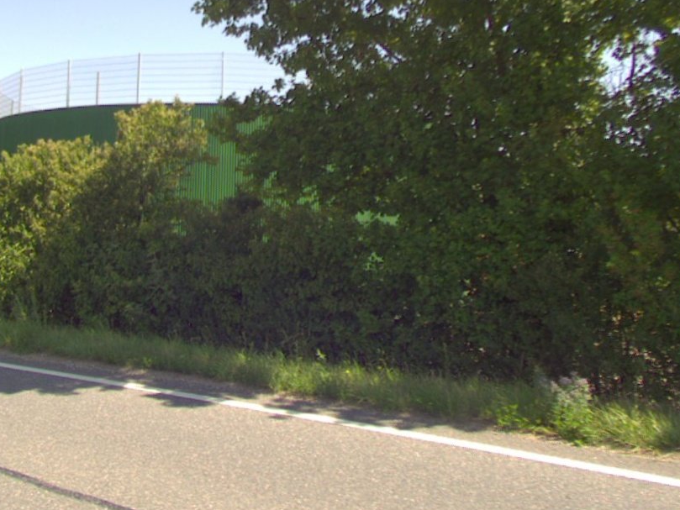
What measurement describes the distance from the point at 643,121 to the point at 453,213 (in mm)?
2077

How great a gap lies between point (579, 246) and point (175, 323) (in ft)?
14.6

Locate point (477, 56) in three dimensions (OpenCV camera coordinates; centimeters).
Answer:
(134, -194, 877)

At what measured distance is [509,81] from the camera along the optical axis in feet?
28.2

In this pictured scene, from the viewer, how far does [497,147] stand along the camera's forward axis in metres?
8.59

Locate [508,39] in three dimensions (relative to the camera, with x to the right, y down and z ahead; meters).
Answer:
(1.58, -2.03, 8.48)

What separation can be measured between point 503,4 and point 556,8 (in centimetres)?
51

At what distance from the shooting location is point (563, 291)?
25.9ft

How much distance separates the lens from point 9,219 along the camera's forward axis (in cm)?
1162

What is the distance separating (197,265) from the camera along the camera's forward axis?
384 inches

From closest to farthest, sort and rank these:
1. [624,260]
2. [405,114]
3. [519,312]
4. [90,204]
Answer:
1. [624,260]
2. [519,312]
3. [405,114]
4. [90,204]

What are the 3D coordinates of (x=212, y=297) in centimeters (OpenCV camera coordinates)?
(-150, 49, 978)

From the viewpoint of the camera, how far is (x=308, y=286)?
30.4ft

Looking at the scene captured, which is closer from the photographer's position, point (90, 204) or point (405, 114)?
point (405, 114)

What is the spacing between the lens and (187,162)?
11.4 metres

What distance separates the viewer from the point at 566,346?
801cm

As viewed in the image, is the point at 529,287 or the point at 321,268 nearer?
the point at 529,287

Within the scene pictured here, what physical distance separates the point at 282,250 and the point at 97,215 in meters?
3.10

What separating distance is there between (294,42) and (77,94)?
16185 millimetres

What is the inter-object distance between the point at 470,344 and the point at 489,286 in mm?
663

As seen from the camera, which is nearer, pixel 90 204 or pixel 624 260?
pixel 624 260

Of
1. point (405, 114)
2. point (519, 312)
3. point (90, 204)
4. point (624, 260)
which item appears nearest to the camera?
point (624, 260)

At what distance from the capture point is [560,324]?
8.30m
